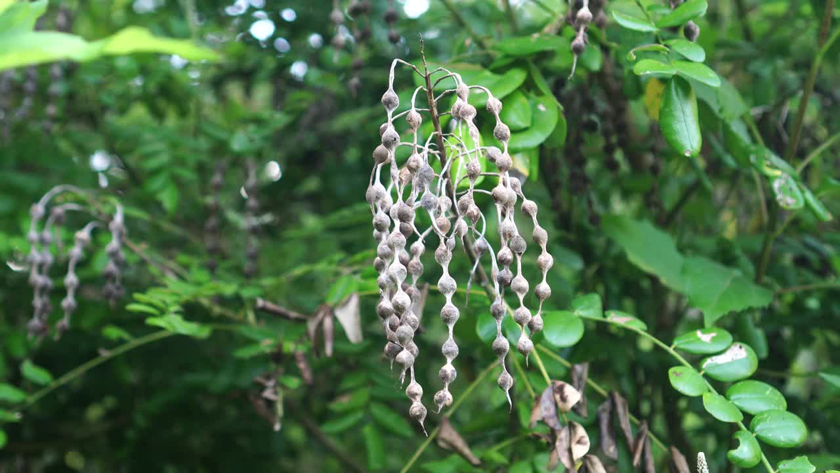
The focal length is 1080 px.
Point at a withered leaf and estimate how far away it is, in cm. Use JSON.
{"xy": [608, 430], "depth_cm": 70.5}
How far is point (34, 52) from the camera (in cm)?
49.3
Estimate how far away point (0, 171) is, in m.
1.041
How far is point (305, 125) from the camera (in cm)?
115.2
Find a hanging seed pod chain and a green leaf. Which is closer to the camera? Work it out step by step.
Hanging seed pod chain: pixel (446, 225), depth ~ 61.4 cm
Green leaf: pixel (720, 289), depth ~ 76.8 cm
Depths: 61.4 < 76.8
Closer: hanging seed pod chain
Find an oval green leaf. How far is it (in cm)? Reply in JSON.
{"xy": [680, 117], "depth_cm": 67.8}
